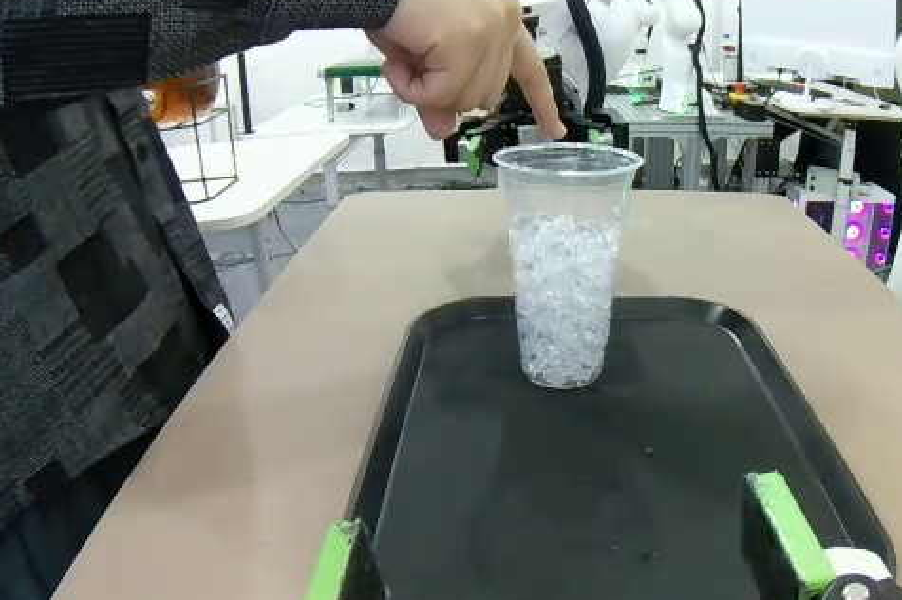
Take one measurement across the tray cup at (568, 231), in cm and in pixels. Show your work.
Physical size ≈ 16.1 cm
Edge pixels: (568, 143), (568, 388)
Size in the image = 388 - 143 = 245 px
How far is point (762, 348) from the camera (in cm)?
47.9
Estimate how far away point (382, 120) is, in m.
2.345
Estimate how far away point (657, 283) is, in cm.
61.2
